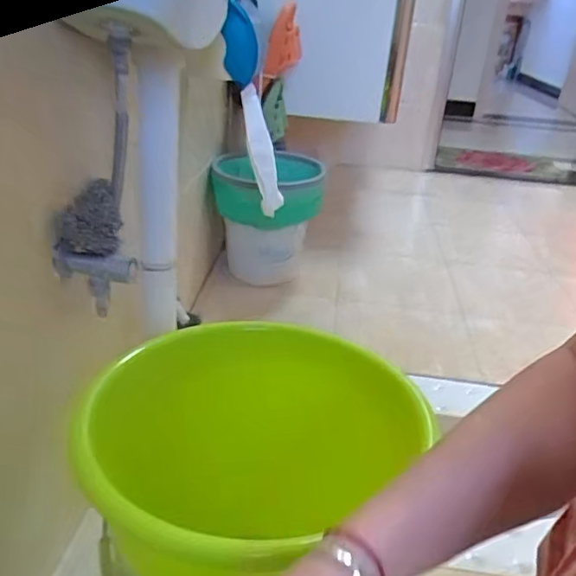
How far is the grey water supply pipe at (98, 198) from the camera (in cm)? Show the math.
Edge pixels: (110, 26), (108, 310)
True size: about 30.0 cm
Size in the image = sqrt((110 - 108)^2 + (310 - 26)^2) = 284 px
Focal length: about 560 px
Depth = focal length * true size / size in the image = 560 * 30.0 / 284 = 59.2 cm
